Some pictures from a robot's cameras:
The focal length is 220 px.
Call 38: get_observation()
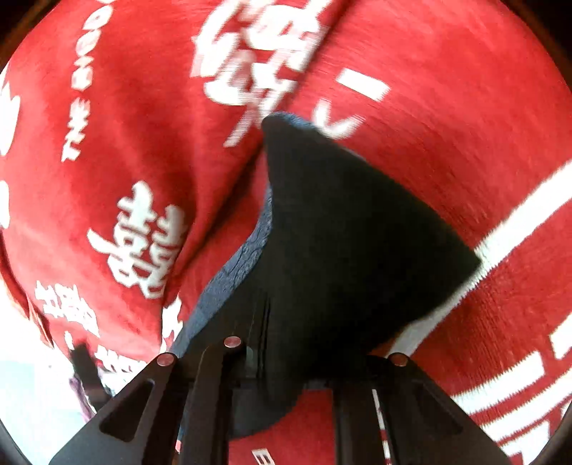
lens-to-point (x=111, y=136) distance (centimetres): 18
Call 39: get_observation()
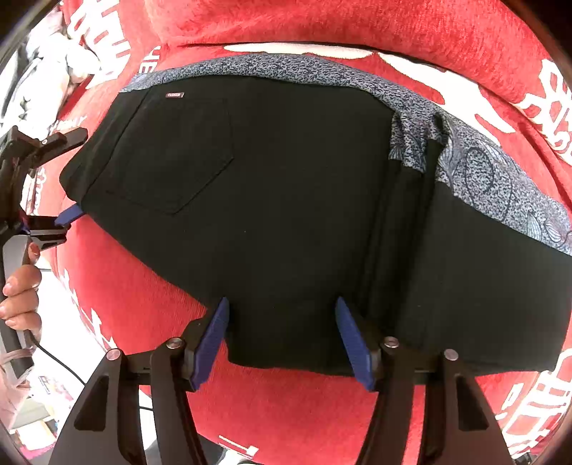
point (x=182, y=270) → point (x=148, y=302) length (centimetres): 5
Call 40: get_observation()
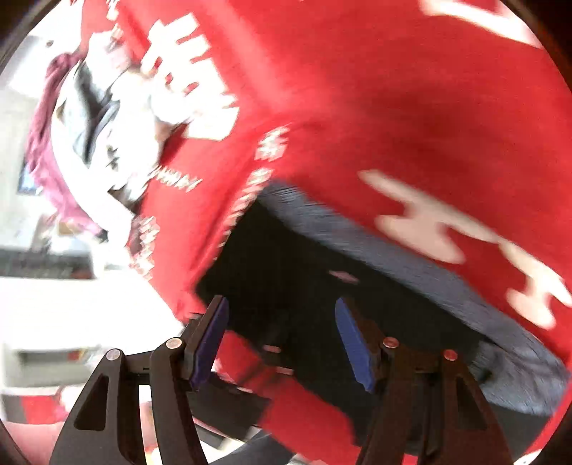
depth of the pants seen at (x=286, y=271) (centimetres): 26
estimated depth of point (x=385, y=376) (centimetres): 6
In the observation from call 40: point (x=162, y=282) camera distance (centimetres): 45
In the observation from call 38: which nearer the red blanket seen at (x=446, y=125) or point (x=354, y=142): red blanket seen at (x=446, y=125)
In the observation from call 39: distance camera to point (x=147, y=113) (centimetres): 17
